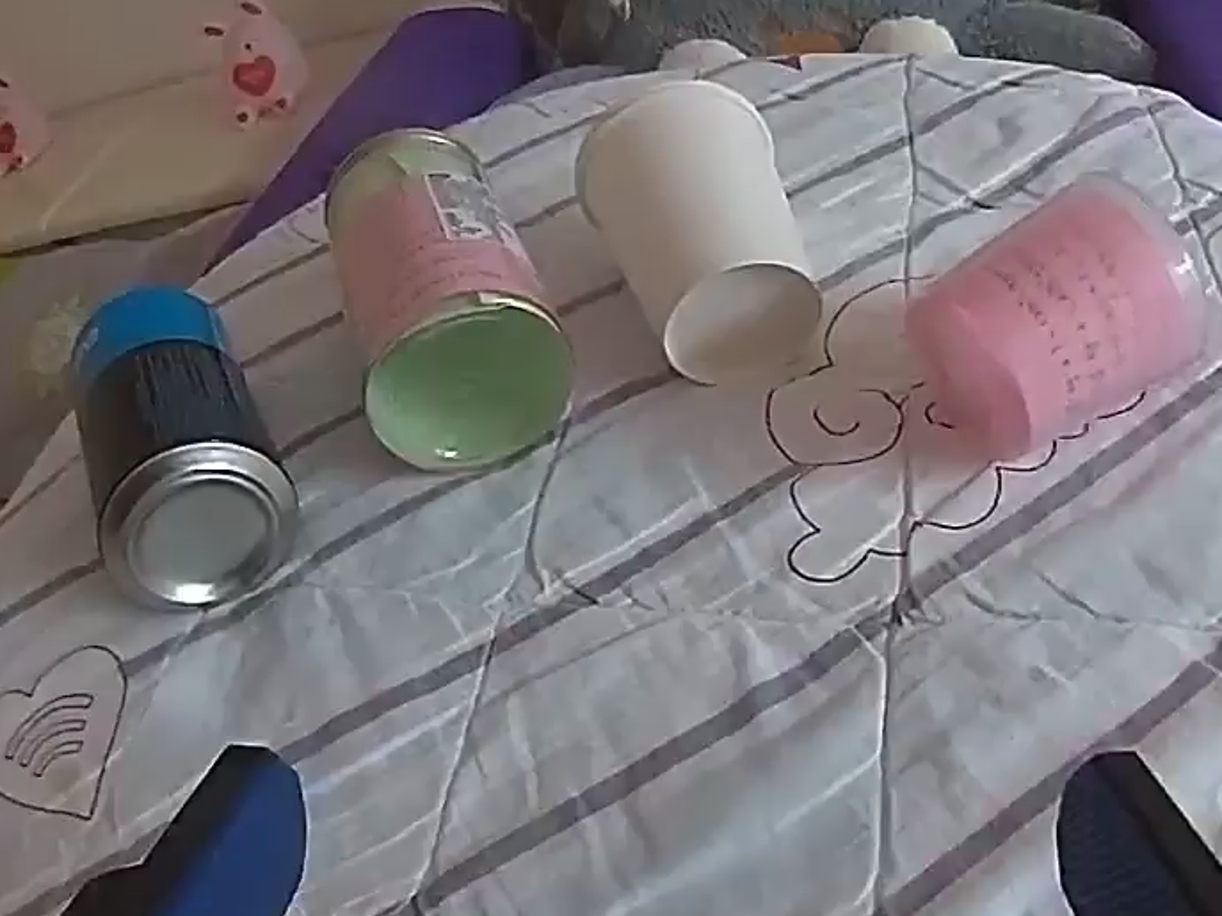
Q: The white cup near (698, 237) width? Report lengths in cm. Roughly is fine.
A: 6 cm
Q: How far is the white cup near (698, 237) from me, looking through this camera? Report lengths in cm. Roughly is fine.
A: 34 cm
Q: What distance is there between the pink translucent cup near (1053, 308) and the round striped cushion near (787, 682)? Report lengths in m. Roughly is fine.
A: 0.12 m
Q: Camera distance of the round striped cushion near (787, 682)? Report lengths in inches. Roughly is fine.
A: 11 in
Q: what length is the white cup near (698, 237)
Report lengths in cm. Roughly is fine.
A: 11 cm
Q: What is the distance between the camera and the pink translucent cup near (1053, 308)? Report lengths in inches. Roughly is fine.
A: 11 in
